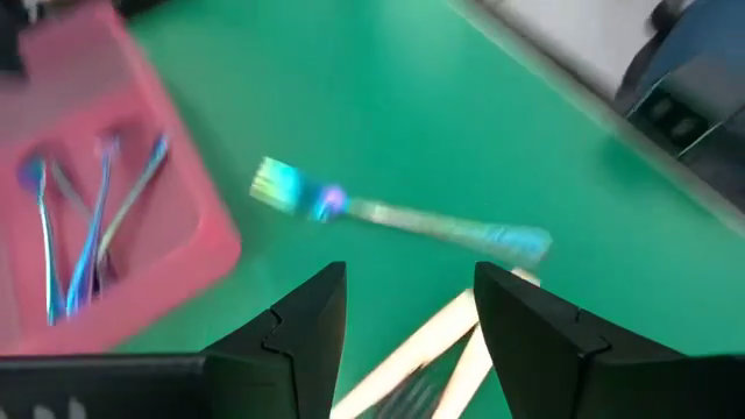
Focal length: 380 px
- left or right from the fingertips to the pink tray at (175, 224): left
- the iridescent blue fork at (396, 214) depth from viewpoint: 268 mm
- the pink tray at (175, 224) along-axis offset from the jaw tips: 169 mm
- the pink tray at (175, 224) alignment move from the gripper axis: left by 164 mm / down by 50 mm
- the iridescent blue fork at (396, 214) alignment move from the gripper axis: right by 3 mm / down by 37 mm
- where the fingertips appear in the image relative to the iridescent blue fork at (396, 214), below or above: below
